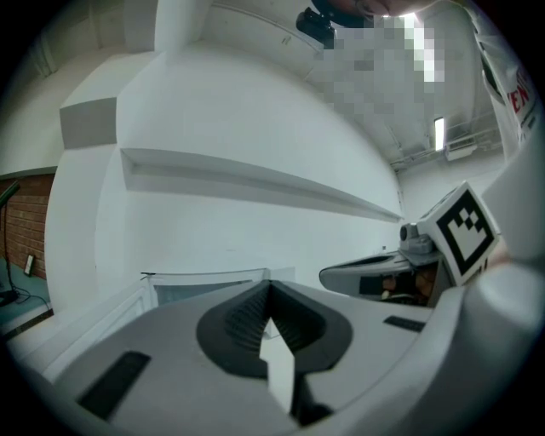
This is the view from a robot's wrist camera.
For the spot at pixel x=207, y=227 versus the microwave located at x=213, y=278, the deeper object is the spot at pixel x=207, y=227.
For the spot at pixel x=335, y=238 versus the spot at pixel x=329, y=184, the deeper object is the spot at pixel x=335, y=238.
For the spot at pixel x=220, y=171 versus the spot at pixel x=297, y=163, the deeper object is the spot at pixel x=297, y=163.
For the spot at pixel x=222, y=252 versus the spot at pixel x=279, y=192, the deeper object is the spot at pixel x=279, y=192.
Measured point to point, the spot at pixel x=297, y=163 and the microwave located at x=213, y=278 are 78 cm apart.
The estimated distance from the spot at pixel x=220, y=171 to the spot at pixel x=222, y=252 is 45 cm.
